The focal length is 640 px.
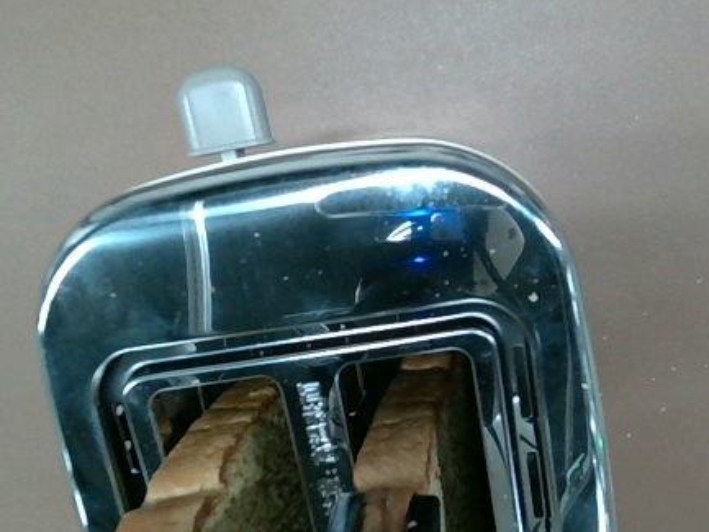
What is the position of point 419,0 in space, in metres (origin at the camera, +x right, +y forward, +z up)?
(0.033, 0.321, 0.133)

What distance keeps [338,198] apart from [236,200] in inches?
1.02

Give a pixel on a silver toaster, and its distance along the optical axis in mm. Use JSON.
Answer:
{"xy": [321, 236], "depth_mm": 163}

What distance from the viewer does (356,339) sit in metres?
0.166

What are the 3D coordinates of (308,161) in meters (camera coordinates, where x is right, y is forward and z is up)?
(-0.011, 0.165, 0.027)

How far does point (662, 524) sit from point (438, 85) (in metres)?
0.285

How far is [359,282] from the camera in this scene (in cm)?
16.3

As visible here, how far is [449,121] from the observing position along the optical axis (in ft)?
1.082

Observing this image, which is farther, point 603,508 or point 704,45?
point 704,45

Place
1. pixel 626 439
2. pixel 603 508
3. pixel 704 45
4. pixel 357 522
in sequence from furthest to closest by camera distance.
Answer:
pixel 626 439
pixel 704 45
pixel 603 508
pixel 357 522

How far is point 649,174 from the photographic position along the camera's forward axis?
32.1 cm

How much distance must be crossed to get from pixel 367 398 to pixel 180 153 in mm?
217

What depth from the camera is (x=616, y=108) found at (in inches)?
12.49

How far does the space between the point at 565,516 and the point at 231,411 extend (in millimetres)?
102

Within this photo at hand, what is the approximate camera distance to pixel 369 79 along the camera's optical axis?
331 millimetres

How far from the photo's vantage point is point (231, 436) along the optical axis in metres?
0.179

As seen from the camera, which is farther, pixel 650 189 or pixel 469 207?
pixel 650 189

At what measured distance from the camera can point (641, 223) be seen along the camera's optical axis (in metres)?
0.326
